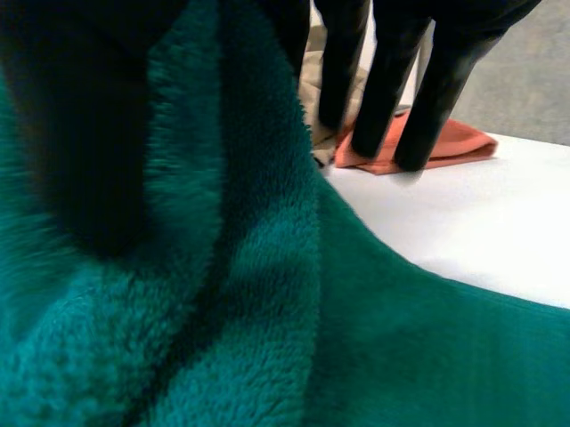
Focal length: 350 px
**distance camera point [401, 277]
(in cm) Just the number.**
17

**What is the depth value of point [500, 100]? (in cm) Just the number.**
63

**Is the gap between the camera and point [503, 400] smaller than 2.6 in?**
no

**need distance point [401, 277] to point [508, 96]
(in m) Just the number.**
0.60

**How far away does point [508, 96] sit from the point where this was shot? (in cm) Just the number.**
61

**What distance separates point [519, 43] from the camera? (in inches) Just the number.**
23

